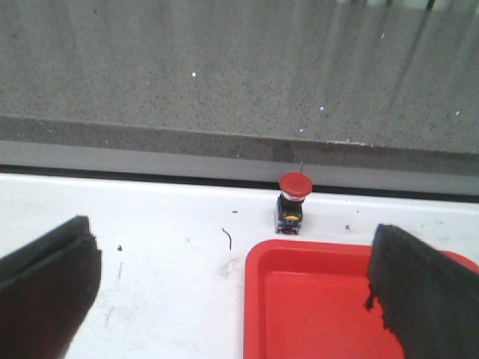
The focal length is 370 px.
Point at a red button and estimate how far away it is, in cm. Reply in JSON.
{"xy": [295, 183], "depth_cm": 43.0}
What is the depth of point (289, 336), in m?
0.361
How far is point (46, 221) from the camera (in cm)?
45.5
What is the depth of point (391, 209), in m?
0.514
